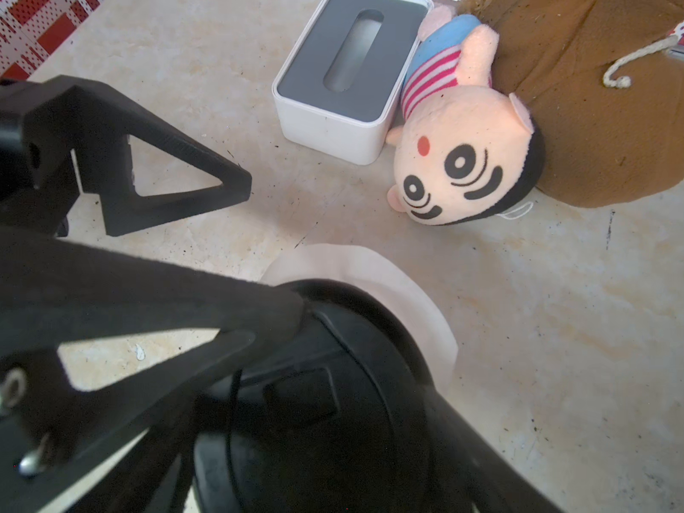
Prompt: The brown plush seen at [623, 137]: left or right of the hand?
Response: Right.

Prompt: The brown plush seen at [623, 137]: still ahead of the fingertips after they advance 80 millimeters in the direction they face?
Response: Yes.

